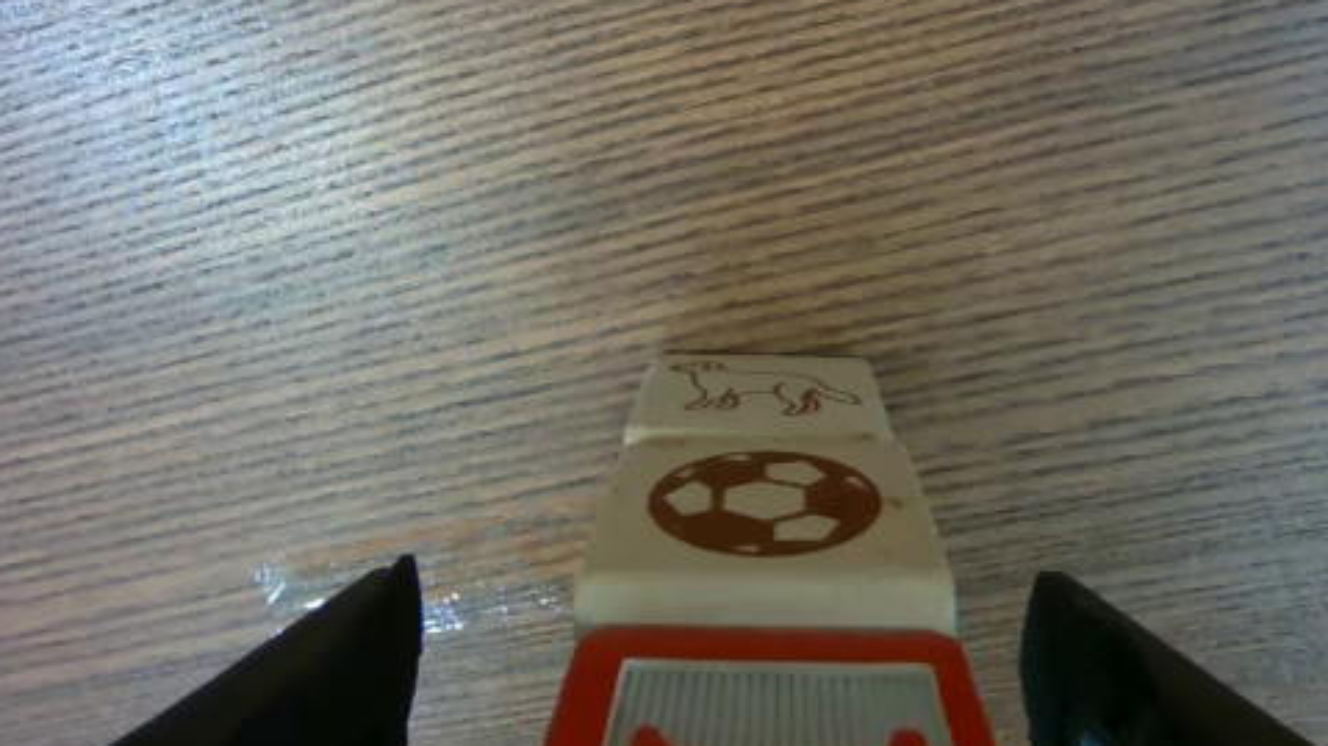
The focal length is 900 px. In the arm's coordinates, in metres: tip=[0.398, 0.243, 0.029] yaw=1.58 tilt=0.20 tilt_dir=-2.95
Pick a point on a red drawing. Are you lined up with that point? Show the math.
Red drawing: pixel (744, 503)
Where the gripper would land: (730, 455)
Error right in the image ≈ 0.003 m
Error up in the image ≈ 0.016 m, ignoring height (the point only appears below the landing spot because of the viewpoint)
Image right, in the arm's axes = (cos(yaw), sin(yaw)) = (cos(1.58), sin(1.58)) = (-0.009, 1.000)
Image up, in the arm's axes = (-sin(yaw), cos(yaw)) = (-1.000, -0.009)
Move = error right × image right + error up × image up = 0.003 × (-0.009, 1.000) + 0.016 × (-1.000, -0.009) = (-0.016, 0.003) m
New position = tip + move = (0.398, 0.243) + (-0.016, 0.003) = (0.382, 0.246) m
Length of the move = √((-0.016)² + 0.003²) = 0.016 m
Lined up (within 0.02 m)? 0.016 < 0.02, so yes
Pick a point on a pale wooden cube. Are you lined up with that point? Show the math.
Pale wooden cube: pixel (713, 395)
Where the gripper would land: (730, 455)
Error right in the image ≈ -0.002 m
Error up in the image ≈ 0.016 m
Image right, in the arm's axes = (cos(yaw), sin(yaw)) = (cos(1.58), sin(1.58)) = (-0.009, 1.000)
Image up, in the arm's axes = (-sin(yaw), cos(yaw)) = (-1.000, -0.009)
Move = error right × image right + error up × image up = -0.002 × (-0.009, 1.000) + 0.016 × (-1.000, -0.009) = (-0.016, -0.002) m
New position = tip + move = (0.398, 0.243) + (-0.016, -0.002) = (0.382, 0.241) m
Length of the move = √((-0.016)² + (-0.002)²) = 0.016 m
Lined up (within 0.02 m)? 0.016 < 0.02, so yes
